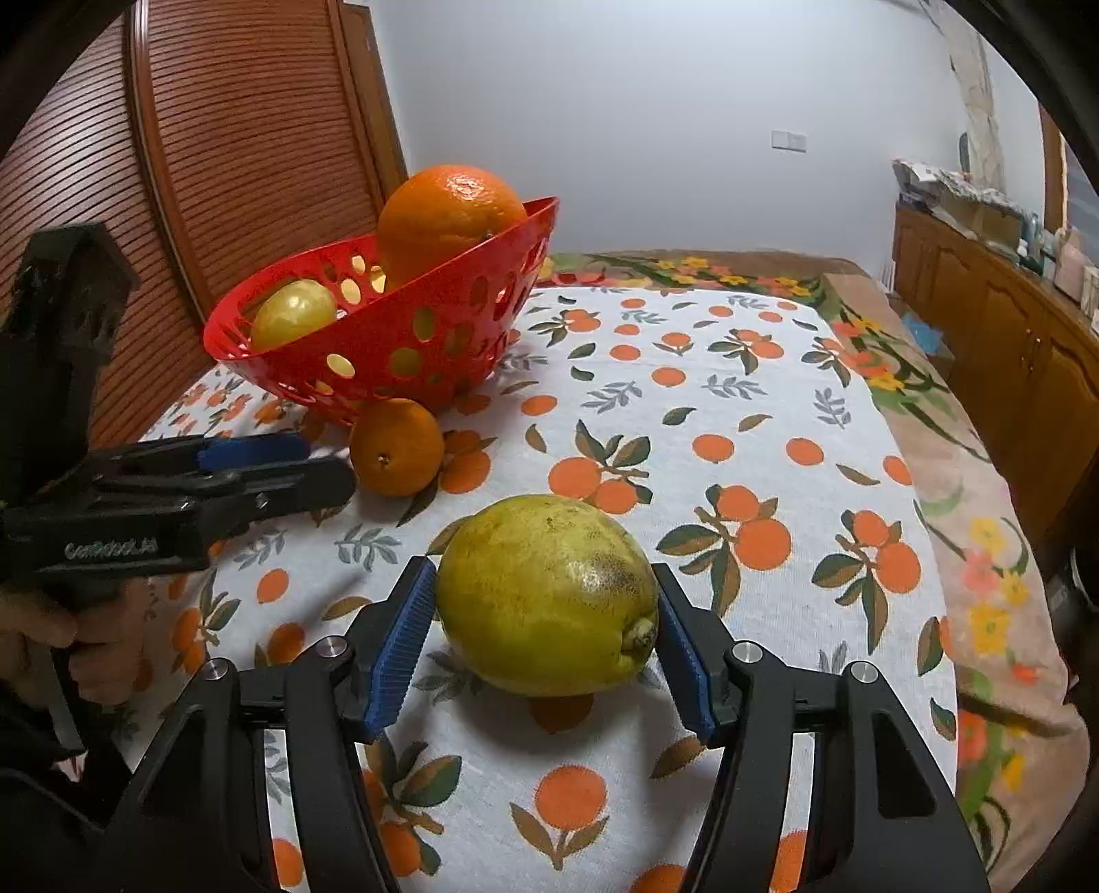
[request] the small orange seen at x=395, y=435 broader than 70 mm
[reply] nope
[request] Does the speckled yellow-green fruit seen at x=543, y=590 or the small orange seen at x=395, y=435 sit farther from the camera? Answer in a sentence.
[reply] Given the speckled yellow-green fruit seen at x=543, y=590 and the small orange seen at x=395, y=435, the farther one from the lens is the small orange.
